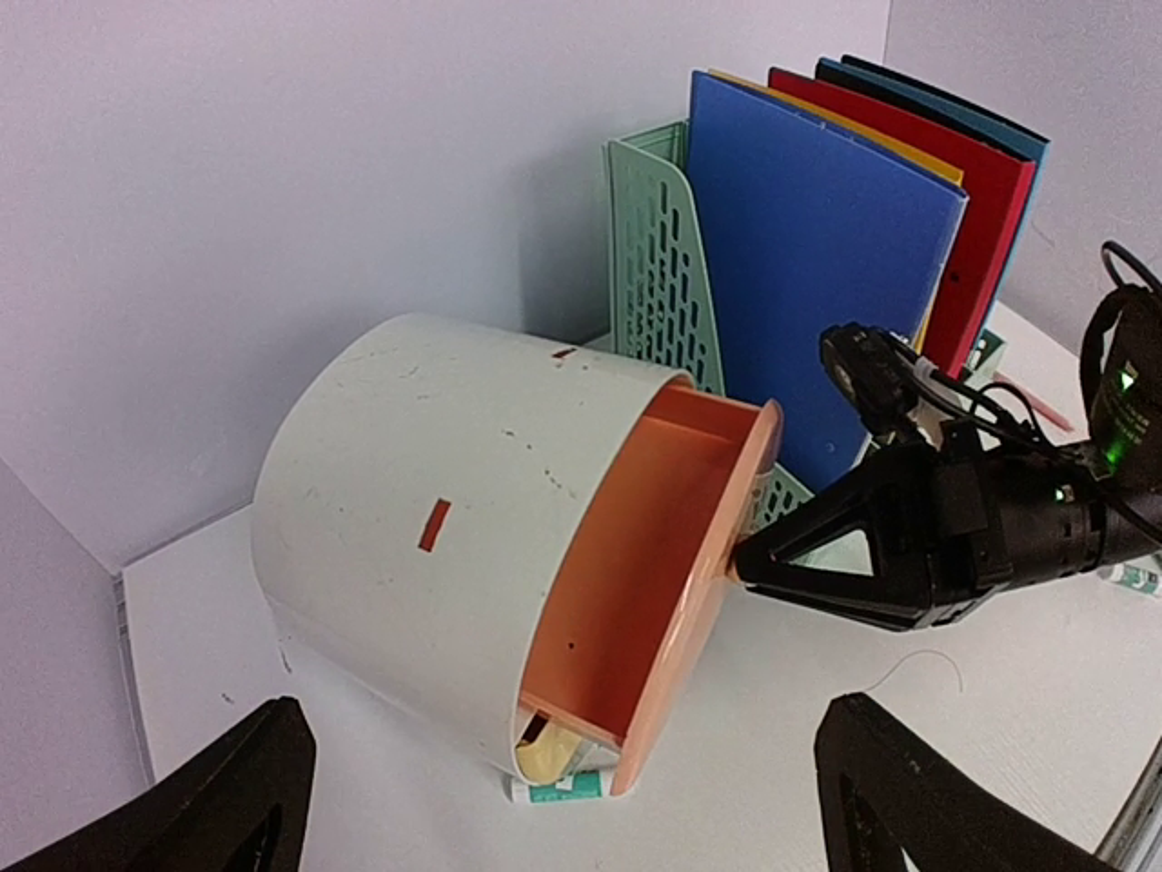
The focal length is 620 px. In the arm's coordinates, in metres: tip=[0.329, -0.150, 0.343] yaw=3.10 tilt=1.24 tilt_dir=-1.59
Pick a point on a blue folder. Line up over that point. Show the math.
Blue folder: pixel (828, 231)
Where the gripper would land: below the picture
Gap right in the picture ≈ 0.162 m
Gap up in the picture ≈ 0.305 m
Picture right, in the arm's axes = (cos(yaw), sin(yaw)) = (cos(3.10), sin(3.10)) = (-0.999, 0.042)
Picture up, in the arm's axes = (-sin(yaw), cos(yaw)) = (-0.042, -0.999)
Move = gap right × picture right + gap up × picture up = 0.162 × (-0.999, 0.042) + 0.305 × (-0.042, -0.999) = (-0.175, -0.298) m
New position = tip + move = (0.329, -0.150) + (-0.175, -0.298) = (0.154, -0.448) m
Length of the move = √((-0.175)² + (-0.298)²) = 0.346 m
Lined up before moving (within 0.02 m)? 0.346 ≥ 0.02, so no
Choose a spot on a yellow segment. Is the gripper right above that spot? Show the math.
Yellow segment: pixel (921, 158)
Where the gripper would land: below the picture
Gap right in the picture ≈ 0.207 m
Gap up in the picture ≈ 0.289 m
Picture right, in the arm's axes = (cos(yaw), sin(yaw)) = (cos(3.10), sin(3.10)) = (-0.999, 0.042)
Picture up, in the arm's axes = (-sin(yaw), cos(yaw)) = (-0.042, -0.999)
Move = gap right × picture right + gap up × picture up = 0.207 × (-0.999, 0.042) + 0.289 × (-0.042, -0.999) = (-0.219, -0.280) m
New position = tip + move = (0.329, -0.150) + (-0.219, -0.280) = (0.110, -0.430) m
Length of the move = √((-0.219)² + (-0.280)²) = 0.355 m
Lined up (within 0.02 m)? 0.355 ≥ 0.02, so no
